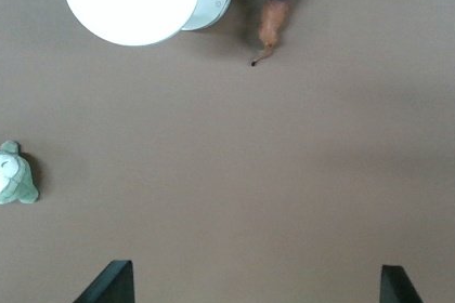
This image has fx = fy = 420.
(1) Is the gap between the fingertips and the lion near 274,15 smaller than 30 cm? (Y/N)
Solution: N.
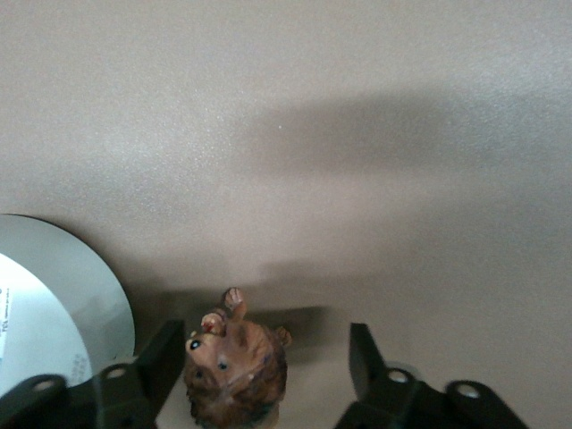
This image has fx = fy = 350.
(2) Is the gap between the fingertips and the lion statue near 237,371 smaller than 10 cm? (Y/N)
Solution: Y.
